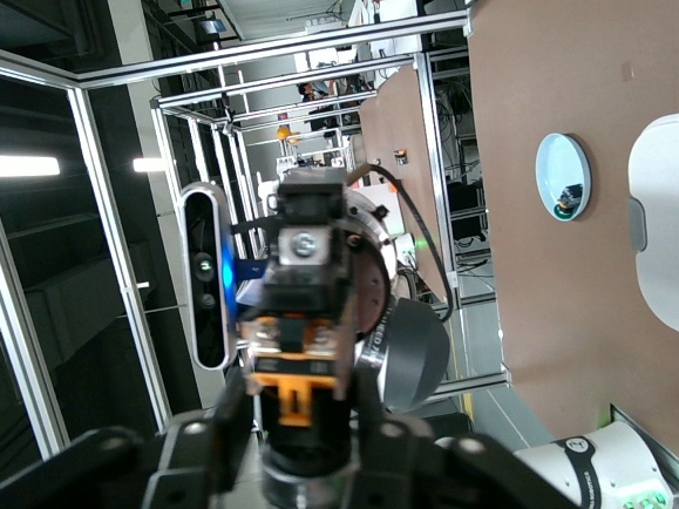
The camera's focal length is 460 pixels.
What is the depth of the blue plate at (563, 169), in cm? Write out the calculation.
Actual size: about 18.1 cm
Edges: (563, 134), (563, 221)
Apparent size = 221 - 134 = 87 px
Distance from the camera = focal length * actual size / apparent size = 460 * 18.1 / 87 = 95.7 cm
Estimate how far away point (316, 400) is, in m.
0.18
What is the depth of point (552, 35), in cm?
90.3
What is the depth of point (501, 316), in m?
1.48
